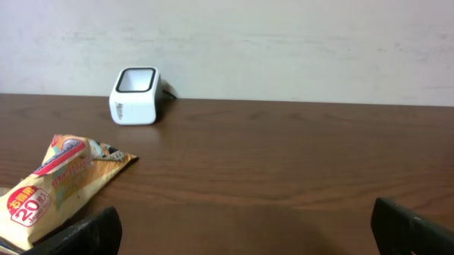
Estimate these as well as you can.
Projected onto the approach axis, the distance from the fingertips to the snack bag @ x=81, y=162 comes to 7.5 inches.
To bring the tool in line with the snack bag @ x=81, y=162, nudge it left.
